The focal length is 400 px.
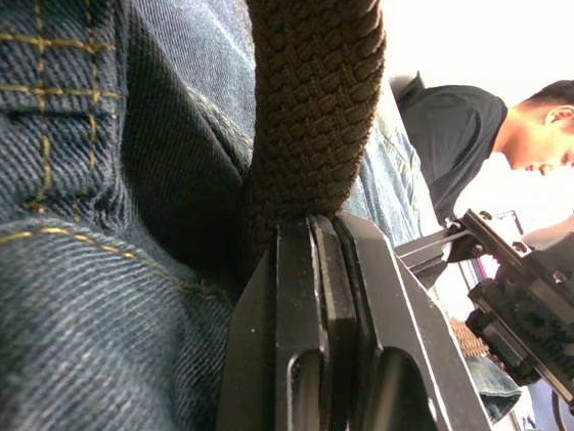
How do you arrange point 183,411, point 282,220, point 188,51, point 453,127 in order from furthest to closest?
point 453,127 → point 188,51 → point 282,220 → point 183,411

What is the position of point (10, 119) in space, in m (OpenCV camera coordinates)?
(-0.042, -0.015, 0.062)

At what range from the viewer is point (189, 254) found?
0.10 m

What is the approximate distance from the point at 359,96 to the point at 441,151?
871mm

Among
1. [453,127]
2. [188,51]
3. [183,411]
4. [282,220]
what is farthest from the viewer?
[453,127]

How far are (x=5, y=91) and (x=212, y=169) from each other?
0.05m

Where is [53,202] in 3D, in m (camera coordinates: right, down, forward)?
(-0.037, -0.002, 0.065)

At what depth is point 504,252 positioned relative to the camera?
0.533 ft

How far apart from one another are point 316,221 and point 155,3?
0.08m

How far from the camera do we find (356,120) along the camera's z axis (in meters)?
0.08

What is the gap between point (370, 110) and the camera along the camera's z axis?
0.254ft

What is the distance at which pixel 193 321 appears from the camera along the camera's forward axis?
8.1 cm

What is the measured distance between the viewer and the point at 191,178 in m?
0.10

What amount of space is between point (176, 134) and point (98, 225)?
0.03m

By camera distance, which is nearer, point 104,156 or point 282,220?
point 104,156

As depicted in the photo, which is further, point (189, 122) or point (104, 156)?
point (189, 122)

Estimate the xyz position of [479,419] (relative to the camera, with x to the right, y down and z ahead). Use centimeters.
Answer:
(2.6, 2.8, 5.3)

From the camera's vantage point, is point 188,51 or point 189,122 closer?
point 189,122

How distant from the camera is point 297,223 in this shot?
0.273ft

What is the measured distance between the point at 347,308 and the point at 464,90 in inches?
37.99

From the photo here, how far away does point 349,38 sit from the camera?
70 millimetres

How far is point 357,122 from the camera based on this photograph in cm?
7.8
